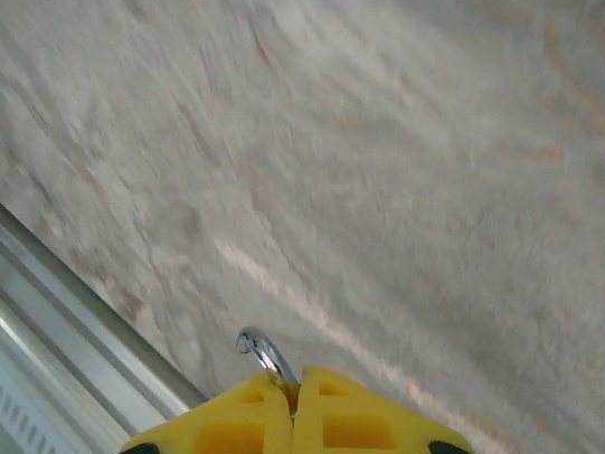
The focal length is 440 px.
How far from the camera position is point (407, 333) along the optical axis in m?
0.202

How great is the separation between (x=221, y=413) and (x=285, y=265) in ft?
0.503

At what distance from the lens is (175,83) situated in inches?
9.77

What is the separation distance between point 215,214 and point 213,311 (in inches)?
2.14

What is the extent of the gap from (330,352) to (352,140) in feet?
0.343

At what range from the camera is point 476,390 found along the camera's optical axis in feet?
0.628

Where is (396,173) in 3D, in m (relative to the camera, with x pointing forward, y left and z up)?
(0.202, -0.043, 0.024)

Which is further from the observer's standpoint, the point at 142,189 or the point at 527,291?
the point at 142,189

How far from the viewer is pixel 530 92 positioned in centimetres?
18.0

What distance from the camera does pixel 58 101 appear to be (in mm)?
285

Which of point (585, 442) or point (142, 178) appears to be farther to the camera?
point (142, 178)

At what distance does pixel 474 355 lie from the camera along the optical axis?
0.192 m

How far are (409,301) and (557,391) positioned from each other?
68 mm

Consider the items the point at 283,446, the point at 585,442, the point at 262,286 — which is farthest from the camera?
the point at 262,286

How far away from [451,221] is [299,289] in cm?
8.0

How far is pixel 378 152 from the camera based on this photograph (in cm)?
20.5

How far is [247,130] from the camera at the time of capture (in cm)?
23.1

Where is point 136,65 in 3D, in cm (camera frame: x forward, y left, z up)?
(25.9, 10.0, 9.7)

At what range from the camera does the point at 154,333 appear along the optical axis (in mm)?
259

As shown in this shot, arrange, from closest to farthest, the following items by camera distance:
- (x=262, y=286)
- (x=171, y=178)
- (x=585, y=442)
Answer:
(x=585, y=442), (x=262, y=286), (x=171, y=178)

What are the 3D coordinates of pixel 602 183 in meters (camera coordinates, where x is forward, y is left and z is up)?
(0.172, -0.116, 0.017)

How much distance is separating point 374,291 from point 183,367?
12.3 cm

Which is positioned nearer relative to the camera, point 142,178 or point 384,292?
point 384,292
